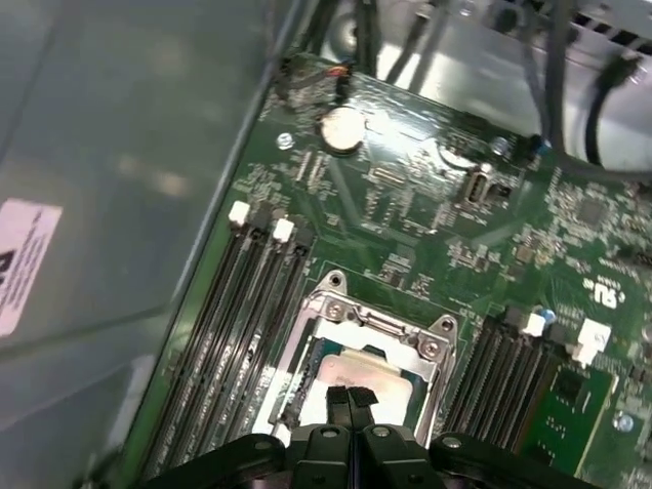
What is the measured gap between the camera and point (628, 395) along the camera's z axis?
0.188 m

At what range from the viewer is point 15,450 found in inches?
4.40

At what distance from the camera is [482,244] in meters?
0.191

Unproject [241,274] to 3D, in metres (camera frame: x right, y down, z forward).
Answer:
(-0.039, 0.014, 0.188)

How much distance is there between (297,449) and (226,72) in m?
0.126

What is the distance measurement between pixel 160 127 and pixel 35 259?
5.0 centimetres

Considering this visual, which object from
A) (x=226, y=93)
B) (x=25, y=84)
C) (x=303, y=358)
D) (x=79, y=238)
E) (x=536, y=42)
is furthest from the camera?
(x=536, y=42)

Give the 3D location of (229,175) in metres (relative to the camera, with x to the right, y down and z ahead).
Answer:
(-0.045, -0.032, 0.189)

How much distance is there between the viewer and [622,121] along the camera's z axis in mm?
206

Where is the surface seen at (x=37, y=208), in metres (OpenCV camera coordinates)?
(-0.059, -0.007, 0.083)

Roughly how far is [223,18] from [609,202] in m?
0.185

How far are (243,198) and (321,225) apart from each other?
0.127 feet

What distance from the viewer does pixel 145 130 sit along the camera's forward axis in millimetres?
110

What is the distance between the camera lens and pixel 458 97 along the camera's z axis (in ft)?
0.680

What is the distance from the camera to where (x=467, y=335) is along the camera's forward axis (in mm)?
189

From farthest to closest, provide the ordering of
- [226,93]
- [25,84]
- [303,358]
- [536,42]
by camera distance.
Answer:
[536,42]
[303,358]
[226,93]
[25,84]

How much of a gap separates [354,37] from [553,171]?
11.8 cm

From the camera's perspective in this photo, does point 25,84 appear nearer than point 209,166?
Yes

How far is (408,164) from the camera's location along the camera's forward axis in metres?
0.192

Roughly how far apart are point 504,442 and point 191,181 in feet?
0.582

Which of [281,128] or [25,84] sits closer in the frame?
[25,84]

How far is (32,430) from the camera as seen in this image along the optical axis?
0.114 m

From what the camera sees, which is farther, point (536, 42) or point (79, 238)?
point (536, 42)
